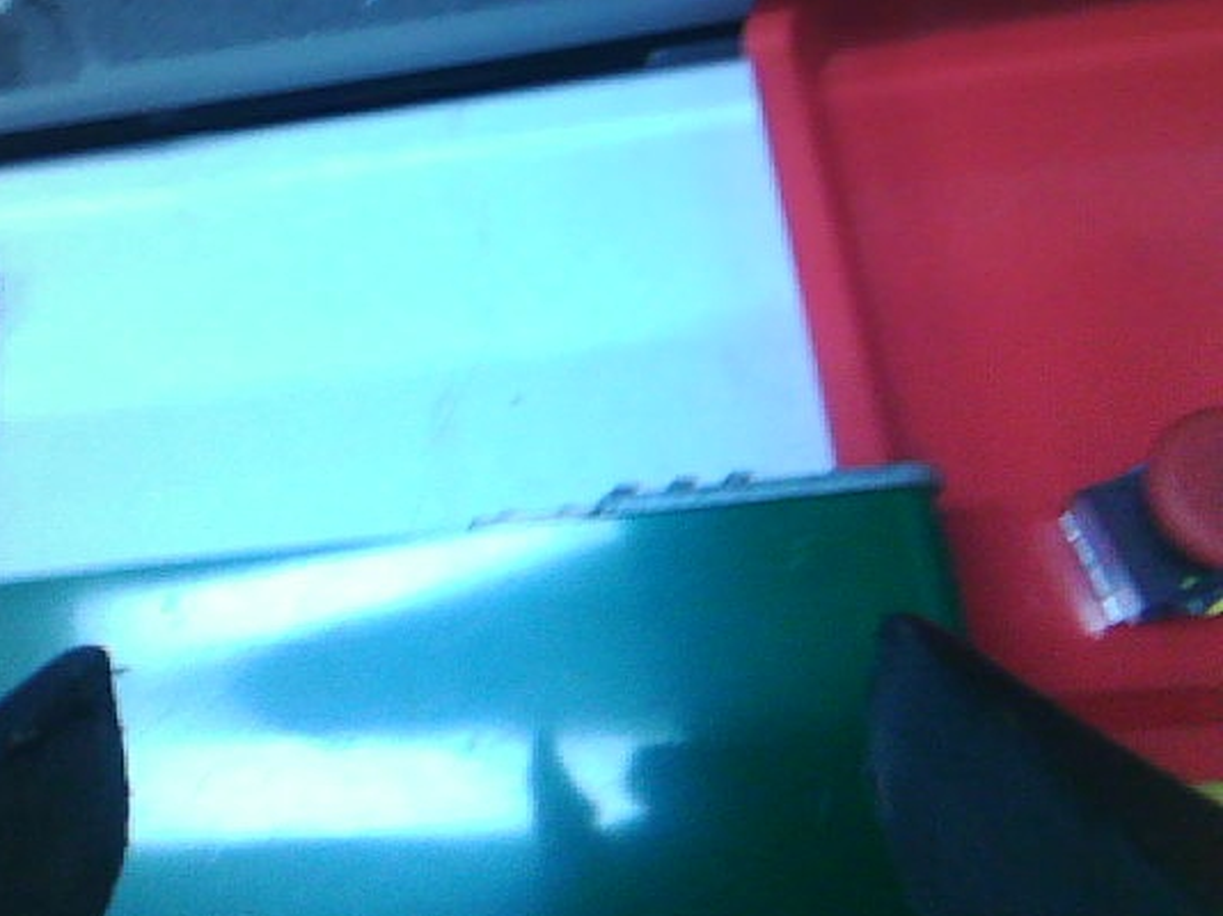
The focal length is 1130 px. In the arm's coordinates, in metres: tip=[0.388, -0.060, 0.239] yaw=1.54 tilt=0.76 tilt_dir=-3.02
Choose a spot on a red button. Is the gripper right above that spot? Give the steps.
Red button: pixel (1194, 479)
Spot straight below the gripper: (610, 804)
Offset right in the picture: about 0.128 m
Offset up in the picture: about 0.061 m
Picture right, in the arm's axes = (cos(yaw), sin(yaw)) = (cos(1.54), sin(1.54)) = (0.031, 1.000)
Picture up, in the arm's axes = (-sin(yaw), cos(yaw)) = (-1.000, 0.031)
Move = offset right * picture right + offset up * picture up = 0.128 * (0.031, 1.000) + 0.061 * (-1.000, 0.031) = (-0.057, 0.130) m
Target = tip + move = (0.388, -0.060) + (-0.057, 0.130) = (0.331, 0.070) m
Length of the move = sqrt((-0.057)^2 + 0.130^2) = 0.142 m
Lined up (within 0.02 m)? 0.142 >= 0.02, so no
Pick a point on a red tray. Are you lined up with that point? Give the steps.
Red tray: pixel (995, 230)
Spot straight below the gripper: (610, 804)
Offset right in the picture: about 0.123 m
Offset up in the picture: about 0.164 m
Picture right, in the arm's axes = (cos(yaw), sin(yaw)) = (cos(1.54), sin(1.54)) = (0.031, 1.000)
Picture up, in the arm's axes = (-sin(yaw), cos(yaw)) = (-1.000, 0.031)
Move = offset right * picture right + offset up * picture up = 0.123 * (0.031, 1.000) + 0.164 * (-1.000, 0.031) = (-0.160, 0.128) m
Target = tip + move = (0.388, -0.060) + (-0.160, 0.128) = (0.228, 0.068) m
Length of the move = sqrt((-0.160)^2 + 0.128^2) = 0.205 m
Lined up (within 0.02 m)? 0.205 >= 0.02, so no
